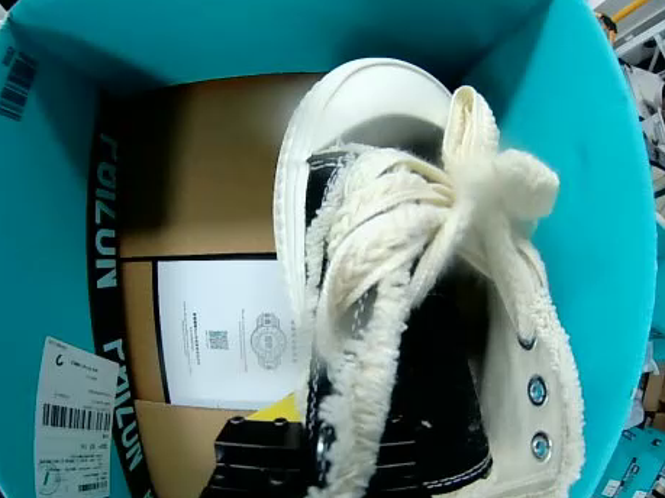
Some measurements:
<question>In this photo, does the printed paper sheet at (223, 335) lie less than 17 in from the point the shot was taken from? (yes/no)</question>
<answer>yes</answer>
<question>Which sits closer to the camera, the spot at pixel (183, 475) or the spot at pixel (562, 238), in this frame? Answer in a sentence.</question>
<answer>The spot at pixel (562, 238) is closest.</answer>
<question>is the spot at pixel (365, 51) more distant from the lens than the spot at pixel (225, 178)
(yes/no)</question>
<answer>no</answer>
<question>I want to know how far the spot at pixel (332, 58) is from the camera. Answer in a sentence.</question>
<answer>The spot at pixel (332, 58) sits about 7.2 in away.</answer>
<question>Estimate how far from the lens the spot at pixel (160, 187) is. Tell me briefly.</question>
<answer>7.8 in from the camera.</answer>
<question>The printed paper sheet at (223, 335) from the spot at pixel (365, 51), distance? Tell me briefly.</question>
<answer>Around 8.7 in, point to point.</answer>
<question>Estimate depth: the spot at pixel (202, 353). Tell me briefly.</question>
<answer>Looks like 7.8 in.</answer>
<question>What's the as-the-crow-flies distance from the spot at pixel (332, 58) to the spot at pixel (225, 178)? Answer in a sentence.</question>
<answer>I get 4.5 in.</answer>
